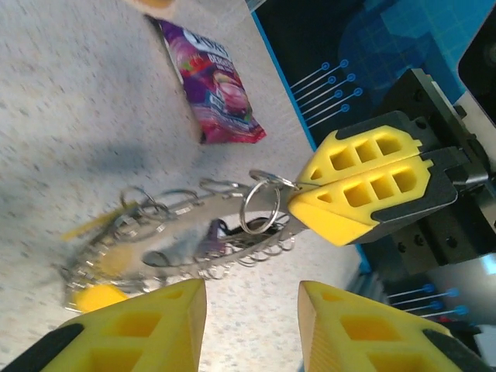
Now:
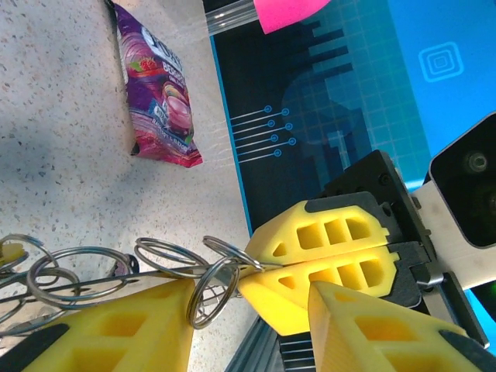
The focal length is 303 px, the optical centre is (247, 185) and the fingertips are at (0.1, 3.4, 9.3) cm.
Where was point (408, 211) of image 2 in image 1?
[446, 120]
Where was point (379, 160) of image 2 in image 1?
[412, 78]
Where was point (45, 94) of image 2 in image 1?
[124, 112]
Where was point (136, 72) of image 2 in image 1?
[187, 71]
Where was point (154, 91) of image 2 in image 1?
[206, 83]
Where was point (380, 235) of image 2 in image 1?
[411, 147]
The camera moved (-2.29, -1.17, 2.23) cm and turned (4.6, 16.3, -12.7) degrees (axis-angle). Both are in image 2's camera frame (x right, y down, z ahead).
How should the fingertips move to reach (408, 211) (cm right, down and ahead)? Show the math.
Match in image 1: (446, 120)
Lens distortion: small
Without the rotation = (446, 120) rotated by (-4.6, -16.3, 12.7) degrees = (344, 182)
Parallax in x = 344 - 408 = -64 px
Pixels from centre = 344 - 247 = 97 px
Depth = (focal length * move right - pixels from centre * move ahead) / parallax = (303 * (-2.29) - 97 * 2.23) / (-64) = (-693.87 - 216.31) / (-64) = -910.18 / (-64) = 14.2 cm
Right of the camera = (x - centre x) * depth / focal length = (408 - 247) * 14.2 / 303 = 7.5 cm
Down from the camera = (y - centre y) * depth / focal length = (211 - 185) * 14.2 / 303 = 1.2 cm
Offset = (right, down, depth) - fingertips = (7.5, 1.2, 14.2) - (0.1, 3.4, 9.3) = (7.4, -2.2, 4.9) cm
Would closing now pinch that exact spot? no
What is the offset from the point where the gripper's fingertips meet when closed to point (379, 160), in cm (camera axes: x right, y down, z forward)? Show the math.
Match in image 1: (412, 78)
Lens distortion: small
Without the rotation = (412, 78) rotated by (-4.6, -16.3, 12.7) degrees = (325, 139)
Parallax in x = 325 - 379 = -54 px
Pixels from centre = 325 - 247 = 78 px
Depth = (focal length * move right - pixels from centre * move ahead) / parallax = (303 * (-2.29) - 78 * 2.23) / (-54) = (-693.87 - 173.94) / (-54) = -867.81 / (-54) = 16.1 cm
Right of the camera = (x - centre x) * depth / focal length = (379 - 247) * 16.1 / 303 = 7.0 cm
Down from the camera = (y - centre y) * depth / focal length = (160 - 185) * 16.1 / 303 = -1.3 cm
Offset = (right, down, depth) - fingertips = (7.0, -1.3, 16.1) - (0.1, 3.4, 9.3) = (6.9, -4.7, 6.8) cm
Would closing now pinch that exact spot? no
